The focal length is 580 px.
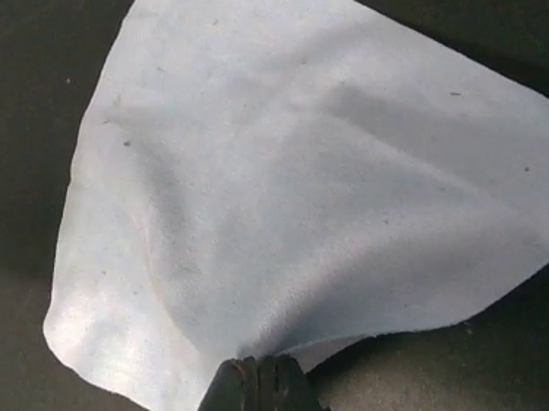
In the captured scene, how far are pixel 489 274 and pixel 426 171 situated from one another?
0.03 metres

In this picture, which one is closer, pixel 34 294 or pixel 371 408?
pixel 371 408

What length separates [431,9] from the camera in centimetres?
12.7

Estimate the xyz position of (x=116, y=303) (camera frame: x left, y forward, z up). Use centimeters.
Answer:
(4.6, 16.6, -2.9)

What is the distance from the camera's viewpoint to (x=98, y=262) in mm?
169

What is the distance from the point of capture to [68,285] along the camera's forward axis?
174 mm

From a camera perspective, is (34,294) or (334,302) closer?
(334,302)

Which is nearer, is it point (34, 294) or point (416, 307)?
point (416, 307)

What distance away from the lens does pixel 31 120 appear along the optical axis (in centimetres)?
18.3

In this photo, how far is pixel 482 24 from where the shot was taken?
0.12 meters

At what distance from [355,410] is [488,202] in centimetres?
5.9

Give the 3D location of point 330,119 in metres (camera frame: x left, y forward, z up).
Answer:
(-0.013, 0.132, 0.020)

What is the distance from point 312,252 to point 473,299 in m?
0.04

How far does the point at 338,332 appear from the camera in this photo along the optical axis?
0.439 feet

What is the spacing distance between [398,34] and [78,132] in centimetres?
10.1

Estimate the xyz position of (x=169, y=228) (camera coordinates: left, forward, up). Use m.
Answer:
(0.028, 0.152, -0.006)

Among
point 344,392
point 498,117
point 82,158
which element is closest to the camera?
point 498,117

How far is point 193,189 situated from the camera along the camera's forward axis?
149 millimetres

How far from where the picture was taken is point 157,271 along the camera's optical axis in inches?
6.03

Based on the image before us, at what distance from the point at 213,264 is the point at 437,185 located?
0.191 feet

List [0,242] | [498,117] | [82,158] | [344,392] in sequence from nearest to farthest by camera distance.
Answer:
1. [498,117]
2. [344,392]
3. [82,158]
4. [0,242]

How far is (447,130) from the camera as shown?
12.3cm

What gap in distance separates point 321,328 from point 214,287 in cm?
2.9
